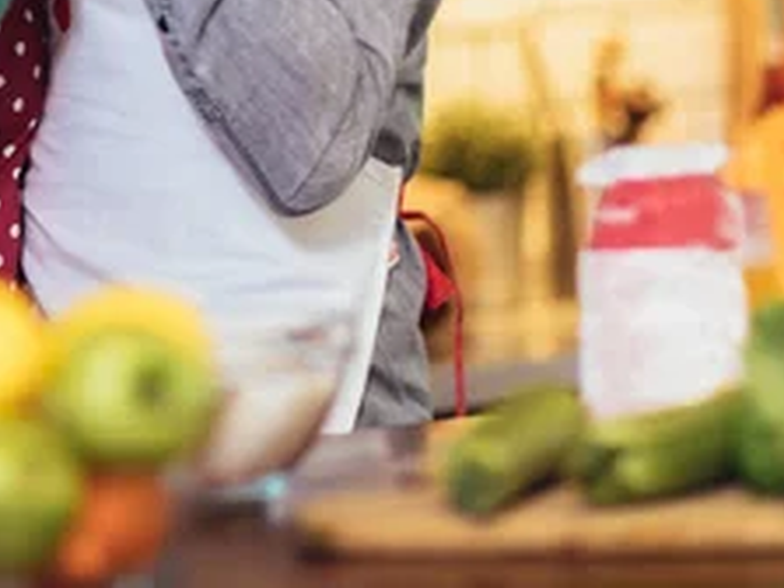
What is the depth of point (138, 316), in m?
1.336
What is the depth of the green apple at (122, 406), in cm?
126.6
